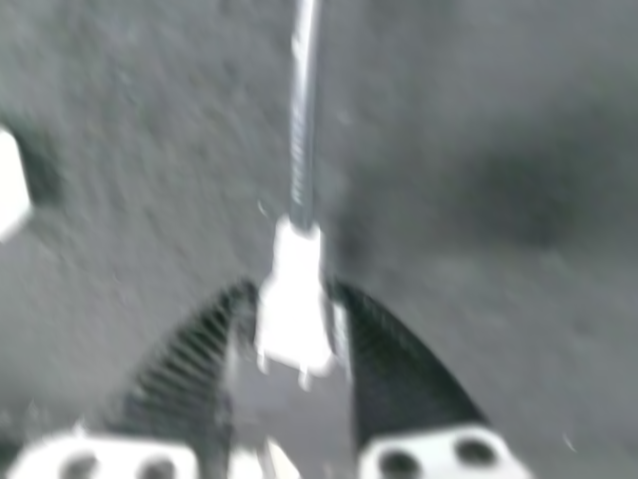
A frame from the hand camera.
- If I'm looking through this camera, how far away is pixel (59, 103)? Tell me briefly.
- About 12.5 centimeters from the camera.
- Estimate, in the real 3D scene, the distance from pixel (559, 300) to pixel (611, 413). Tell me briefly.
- Just about 6.6 centimeters.
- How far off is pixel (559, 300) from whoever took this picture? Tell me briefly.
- I'd say 14.6 centimeters.
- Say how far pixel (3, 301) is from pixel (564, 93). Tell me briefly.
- I get 20.2 centimeters.
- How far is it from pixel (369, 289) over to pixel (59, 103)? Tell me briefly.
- Close to 10.3 centimeters.
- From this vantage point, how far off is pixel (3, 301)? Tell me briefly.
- It's 18.5 centimeters away.
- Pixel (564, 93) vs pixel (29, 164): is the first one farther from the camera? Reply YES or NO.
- NO.
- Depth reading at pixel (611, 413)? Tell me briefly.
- Roughly 17.9 centimeters.
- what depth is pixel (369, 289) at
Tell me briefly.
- Estimated at 15.4 centimeters.
